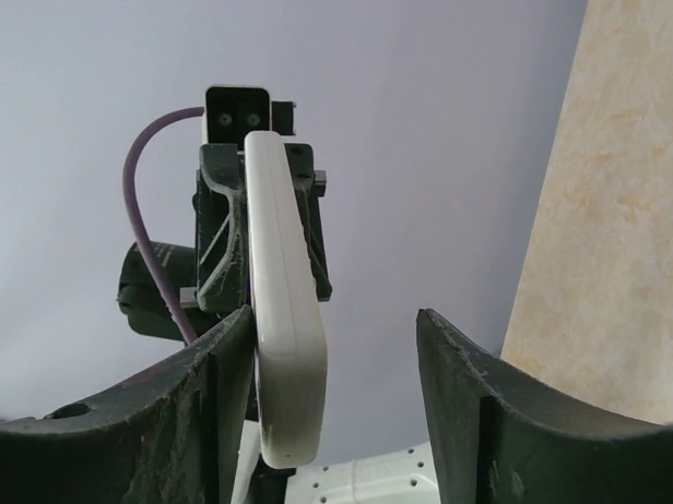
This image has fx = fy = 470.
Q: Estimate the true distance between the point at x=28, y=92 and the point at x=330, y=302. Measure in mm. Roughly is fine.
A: around 549 millimetres
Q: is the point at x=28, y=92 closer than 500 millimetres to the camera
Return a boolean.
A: false
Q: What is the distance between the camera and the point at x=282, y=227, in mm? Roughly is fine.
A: around 145 millimetres
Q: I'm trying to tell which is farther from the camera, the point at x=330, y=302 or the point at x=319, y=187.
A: the point at x=330, y=302
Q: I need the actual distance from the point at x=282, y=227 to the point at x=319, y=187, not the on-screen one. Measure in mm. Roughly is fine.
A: around 159 millimetres
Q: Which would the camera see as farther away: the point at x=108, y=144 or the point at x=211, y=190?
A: the point at x=108, y=144
